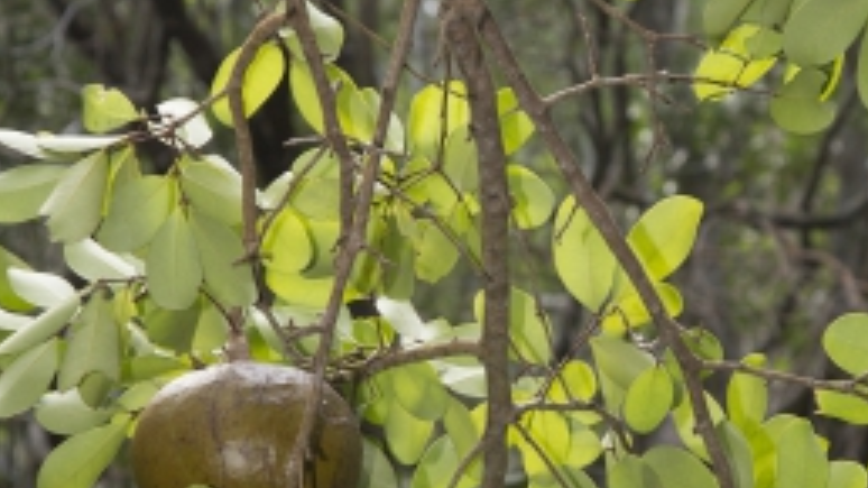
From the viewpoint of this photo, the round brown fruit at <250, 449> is 190.4 cm away.
